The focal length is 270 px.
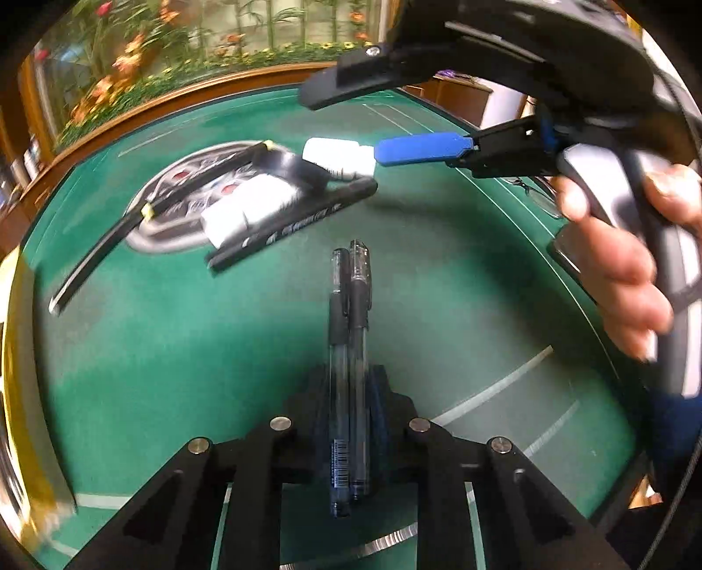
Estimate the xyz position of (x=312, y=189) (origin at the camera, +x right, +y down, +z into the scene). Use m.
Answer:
(-0.027, -0.089, 0.198)

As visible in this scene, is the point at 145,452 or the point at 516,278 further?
the point at 516,278

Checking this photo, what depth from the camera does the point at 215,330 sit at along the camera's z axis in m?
0.148

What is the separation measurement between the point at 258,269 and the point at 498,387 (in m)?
0.172

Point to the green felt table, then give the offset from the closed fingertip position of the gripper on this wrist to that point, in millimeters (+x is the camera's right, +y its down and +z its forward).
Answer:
(220, 351), offset (-73, -6, 11)

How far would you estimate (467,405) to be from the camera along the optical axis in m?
0.132

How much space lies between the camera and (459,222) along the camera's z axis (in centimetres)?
22.0

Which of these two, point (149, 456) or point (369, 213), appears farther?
point (369, 213)

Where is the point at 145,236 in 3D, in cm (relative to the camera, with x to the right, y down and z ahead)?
(-18.3, -6.0, 18.9)

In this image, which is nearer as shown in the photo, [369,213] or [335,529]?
[335,529]

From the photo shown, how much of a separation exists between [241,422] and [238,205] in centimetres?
14.2

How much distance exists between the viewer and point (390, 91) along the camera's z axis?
0.471m

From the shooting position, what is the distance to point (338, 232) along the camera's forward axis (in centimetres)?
19.9

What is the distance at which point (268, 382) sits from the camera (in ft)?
0.442

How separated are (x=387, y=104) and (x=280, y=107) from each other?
7.74 inches

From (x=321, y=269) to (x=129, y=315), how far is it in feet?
0.482

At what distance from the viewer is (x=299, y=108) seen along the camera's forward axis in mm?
362

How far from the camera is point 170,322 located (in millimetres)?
149
